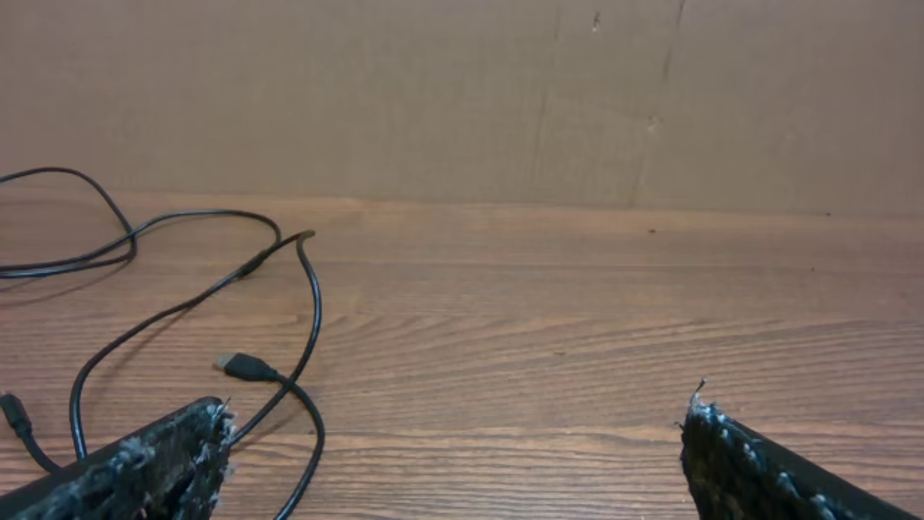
[request] How far am I from the small plug @ (246, 367), measured at the fingertips? Round it.
[reply] ~28 cm
